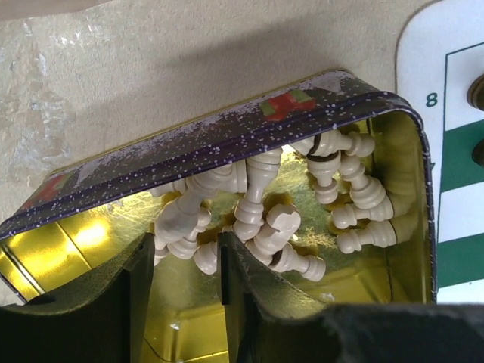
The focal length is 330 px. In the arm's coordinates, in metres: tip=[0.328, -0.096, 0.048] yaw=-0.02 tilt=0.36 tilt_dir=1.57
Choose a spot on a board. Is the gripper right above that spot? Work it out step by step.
Board: pixel (461, 39)
Spot straight below the gripper: (190, 228)
Offset right in the picture ≈ 0.114 m
Offset up in the picture ≈ 0.083 m
Picture right, in the arm's axes = (cos(yaw), sin(yaw)) = (cos(-0.02), sin(-0.02)) = (1.000, -0.020)
Picture up, in the arm's axes = (-sin(yaw), cos(yaw)) = (0.020, 1.000)
Move = offset right * picture right + offset up * picture up = 0.114 * (1.000, -0.020) + 0.083 * (0.020, 1.000) = (0.116, 0.081) m
Goal = tip + move = (0.328, -0.096) + (0.116, 0.081) = (0.444, -0.015) m
Distance to move = sqrt(0.116^2 + 0.081^2) = 0.141 m
Lined up (within 0.02 m)? 0.141 >= 0.02, so no
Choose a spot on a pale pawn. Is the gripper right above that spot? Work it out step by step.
Pale pawn: pixel (376, 234)
Spot straight below the gripper: (190, 228)
Offset right in the picture ≈ 0.096 m
Offset up in the picture ≈ -0.009 m
Picture right, in the arm's axes = (cos(yaw), sin(yaw)) = (cos(-0.02), sin(-0.02)) = (1.000, -0.020)
Picture up, in the arm's axes = (-sin(yaw), cos(yaw)) = (0.020, 1.000)
Move = offset right * picture right + offset up * picture up = 0.096 * (1.000, -0.020) + (-0.009) * (0.020, 1.000) = (0.096, -0.011) m
Goal = tip + move = (0.328, -0.096) + (0.096, -0.011) = (0.424, -0.107) m
Distance to move = sqrt(0.096^2 + (-0.011)^2) = 0.097 m
Lined up (within 0.02 m)? 0.097 >= 0.02, so no
